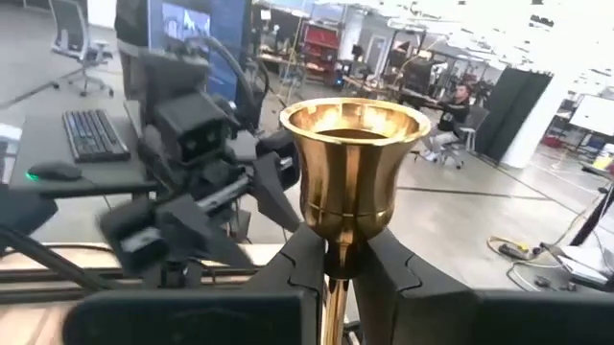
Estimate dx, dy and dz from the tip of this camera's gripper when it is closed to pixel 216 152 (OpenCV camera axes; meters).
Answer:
(-0.083, -0.036, 0.140)

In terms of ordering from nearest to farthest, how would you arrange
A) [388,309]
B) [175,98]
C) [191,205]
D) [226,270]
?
[388,309]
[191,205]
[175,98]
[226,270]

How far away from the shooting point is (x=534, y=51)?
5.17 meters

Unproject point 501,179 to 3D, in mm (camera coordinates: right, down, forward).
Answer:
(3281, 88, 5245)

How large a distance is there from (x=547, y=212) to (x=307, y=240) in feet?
18.03

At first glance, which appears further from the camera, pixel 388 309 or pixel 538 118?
pixel 538 118

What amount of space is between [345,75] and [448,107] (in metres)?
1.83

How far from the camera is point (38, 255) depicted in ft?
1.91

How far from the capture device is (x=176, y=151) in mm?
233

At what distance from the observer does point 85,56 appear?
14.296ft

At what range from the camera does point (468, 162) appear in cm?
568.1

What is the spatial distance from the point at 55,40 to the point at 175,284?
17.681 feet

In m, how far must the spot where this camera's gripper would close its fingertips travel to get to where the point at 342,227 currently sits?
0.03

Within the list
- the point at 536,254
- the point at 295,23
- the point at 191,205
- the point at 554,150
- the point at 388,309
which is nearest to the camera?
the point at 388,309

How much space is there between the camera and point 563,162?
5.67m

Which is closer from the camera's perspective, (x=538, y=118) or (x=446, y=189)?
(x=446, y=189)

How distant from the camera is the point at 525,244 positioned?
338.4cm

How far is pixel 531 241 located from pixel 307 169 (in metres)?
4.32

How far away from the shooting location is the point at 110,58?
15.109 feet

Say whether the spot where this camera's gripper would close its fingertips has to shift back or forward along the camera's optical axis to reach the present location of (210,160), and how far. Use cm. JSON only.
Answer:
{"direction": "forward", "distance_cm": 13.8}

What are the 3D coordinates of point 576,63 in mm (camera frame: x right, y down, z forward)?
(4404, -1818, 5069)

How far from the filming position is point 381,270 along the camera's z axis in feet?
0.22

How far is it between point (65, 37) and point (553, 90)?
7527mm

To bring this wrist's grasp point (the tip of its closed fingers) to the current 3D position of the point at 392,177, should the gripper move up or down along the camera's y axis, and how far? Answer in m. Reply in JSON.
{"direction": "up", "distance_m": 0.018}

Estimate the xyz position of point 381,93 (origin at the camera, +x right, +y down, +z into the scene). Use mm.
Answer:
(1296, -1424, 5471)

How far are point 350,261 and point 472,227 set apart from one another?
12.840 ft

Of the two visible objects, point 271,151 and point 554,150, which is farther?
point 554,150
